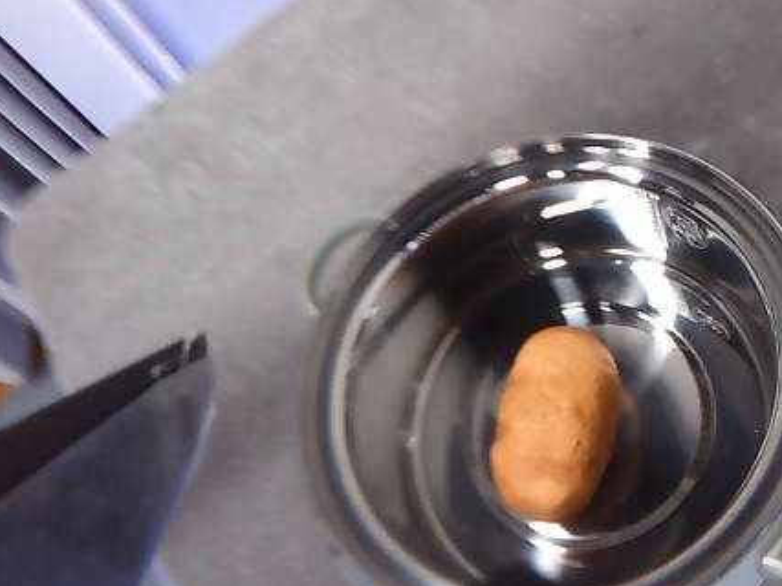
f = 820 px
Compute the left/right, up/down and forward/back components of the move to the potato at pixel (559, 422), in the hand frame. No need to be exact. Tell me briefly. 3 cm to the right, 16 cm down and 20 cm forward in the hand's frame.
